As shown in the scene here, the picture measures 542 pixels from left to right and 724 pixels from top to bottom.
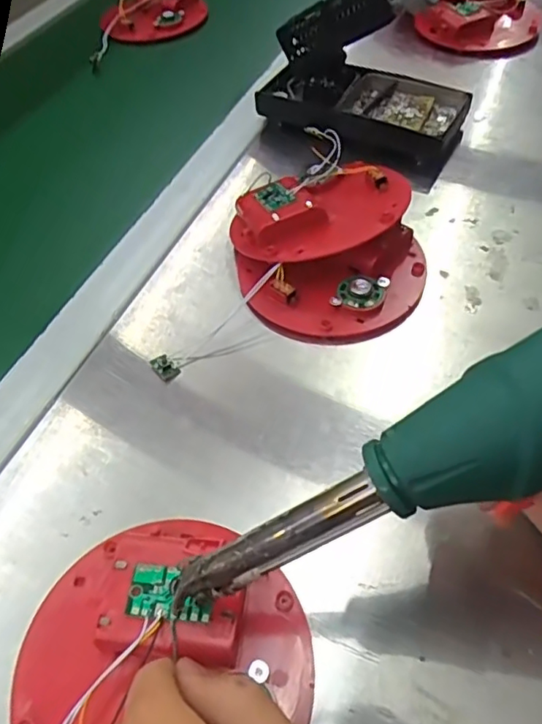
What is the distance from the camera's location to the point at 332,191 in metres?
0.394

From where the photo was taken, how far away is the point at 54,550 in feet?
0.906

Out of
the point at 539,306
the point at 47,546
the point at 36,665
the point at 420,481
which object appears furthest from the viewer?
the point at 539,306

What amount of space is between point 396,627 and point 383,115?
1.249 feet

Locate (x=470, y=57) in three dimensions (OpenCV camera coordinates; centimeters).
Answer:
(19.6, -30.0, 56.0)

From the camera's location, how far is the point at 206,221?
0.423 metres

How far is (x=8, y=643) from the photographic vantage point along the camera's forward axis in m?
0.252

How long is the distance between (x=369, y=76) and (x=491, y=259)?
0.222m

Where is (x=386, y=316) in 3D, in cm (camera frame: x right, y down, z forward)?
(7.0, -2.8, 34.9)

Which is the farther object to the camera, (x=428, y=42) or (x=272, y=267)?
(x=428, y=42)

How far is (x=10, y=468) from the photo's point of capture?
0.307 metres

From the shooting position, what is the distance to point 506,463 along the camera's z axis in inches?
6.59

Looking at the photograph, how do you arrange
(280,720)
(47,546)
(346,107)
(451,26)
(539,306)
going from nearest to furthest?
(280,720)
(47,546)
(539,306)
(346,107)
(451,26)

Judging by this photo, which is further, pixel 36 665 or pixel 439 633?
pixel 439 633

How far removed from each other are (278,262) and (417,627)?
8.65 inches

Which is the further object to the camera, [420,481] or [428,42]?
[428,42]

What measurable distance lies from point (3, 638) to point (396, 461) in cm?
19.7

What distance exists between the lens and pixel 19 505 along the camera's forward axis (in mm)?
291

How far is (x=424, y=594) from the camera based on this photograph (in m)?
0.299

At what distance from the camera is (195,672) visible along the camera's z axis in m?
0.210

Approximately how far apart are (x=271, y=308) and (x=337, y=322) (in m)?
0.043

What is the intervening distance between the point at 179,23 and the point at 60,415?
528 mm

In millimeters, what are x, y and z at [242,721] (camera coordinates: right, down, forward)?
(-10, 120, 193)
